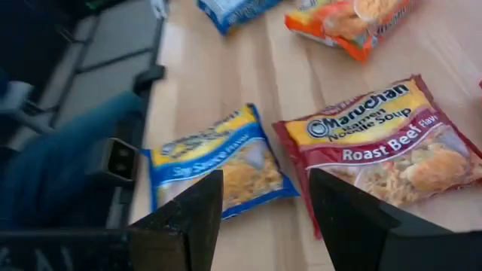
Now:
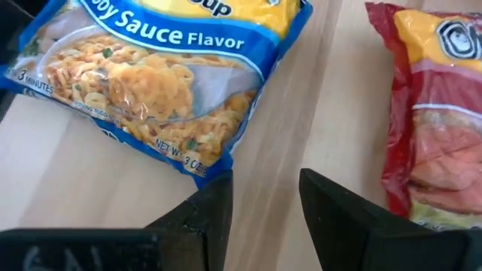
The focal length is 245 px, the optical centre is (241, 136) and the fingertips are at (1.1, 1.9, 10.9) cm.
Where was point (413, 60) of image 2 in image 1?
[299, 146]
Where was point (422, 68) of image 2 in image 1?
[302, 150]
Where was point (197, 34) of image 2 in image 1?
[229, 146]
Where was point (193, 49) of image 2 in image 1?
[234, 152]
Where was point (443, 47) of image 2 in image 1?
[310, 135]
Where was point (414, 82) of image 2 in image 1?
[303, 157]
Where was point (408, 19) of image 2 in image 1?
[290, 127]
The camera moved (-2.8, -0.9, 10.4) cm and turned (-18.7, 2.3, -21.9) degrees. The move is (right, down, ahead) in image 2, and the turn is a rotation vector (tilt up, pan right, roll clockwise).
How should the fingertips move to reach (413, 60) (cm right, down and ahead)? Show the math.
In image 1: (299, 146)
Lens distortion: small
Without the rotation = (299, 146) rotated by (18.7, -2.3, 21.9) degrees = (298, 86)
Disparity in x = 298 − 413 = -115 px
Pixels from centre = 298 − 241 = 57 px
Depth = (focal length × move right − pixels from centre × move ahead) / disparity = (245 × (-2.8) − 57 × 10.4) / (-115) = (-686 − 592.8) / (-115) = -1278.8 / (-115) = 11.1 cm
Right of the camera = (x − centre x) × depth / focal length = (413 − 241) × 11.1 / 245 = 7.8 cm
Down from the camera = (y − centre y) × depth / focal length = (60 − 136) × 11.1 / 245 = -3.4 cm
From the fingertips = (right, down, depth) − fingertips = (7.8, -3.4, 11.1) − (1.1, 1.9, 10.9) = (6.7, -5.3, 0.2) cm
Between the fingers? no
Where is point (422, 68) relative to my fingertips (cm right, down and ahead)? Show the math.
In image 1: (302, 150)
Lens distortion: small
Without the rotation = (302, 150) rotated by (18.7, -2.3, 21.9) degrees = (299, 91)
Disparity in x = 299 − 422 = -123 px
Pixels from centre = 299 − 241 = 58 px
Depth = (focal length × move right − pixels from centre × move ahead) / disparity = (245 × (-2.8) − 58 × 10.4) / (-123) = (-686 − 603.2) / (-123) = -1289.2 / (-123) = 10.5 cm
Right of the camera = (x − centre x) × depth / focal length = (422 − 241) × 10.5 / 245 = 7.8 cm
Down from the camera = (y − centre y) × depth / focal length = (68 − 136) × 10.5 / 245 = -2.9 cm
From the fingertips = (right, down, depth) − fingertips = (7.8, -2.9, 10.5) − (1.1, 1.9, 10.9) = (6.7, -4.8, -0.4) cm
Between the fingers? no
